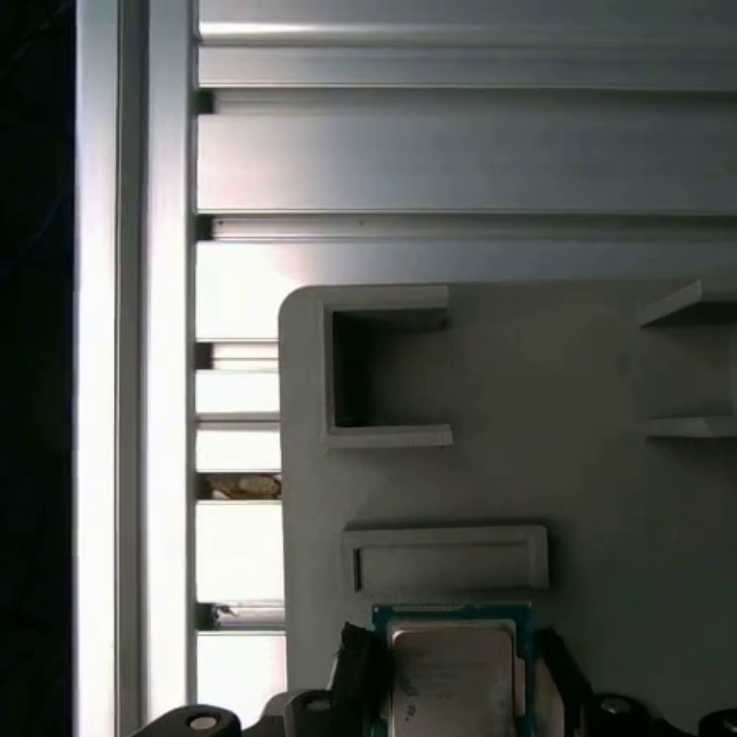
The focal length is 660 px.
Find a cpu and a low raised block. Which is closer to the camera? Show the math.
Cpu: pixel (451, 693), depth ≈ 14.2 cm
Low raised block: pixel (447, 562), depth ≈ 18.3 cm
Depths: 14.2 < 18.3
Answer: cpu
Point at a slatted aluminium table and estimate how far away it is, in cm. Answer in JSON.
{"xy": [540, 149], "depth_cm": 20.2}
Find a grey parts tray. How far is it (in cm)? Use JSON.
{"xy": [623, 512], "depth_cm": 19.3}
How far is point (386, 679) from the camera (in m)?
0.142
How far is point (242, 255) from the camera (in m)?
0.201
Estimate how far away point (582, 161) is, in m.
0.202
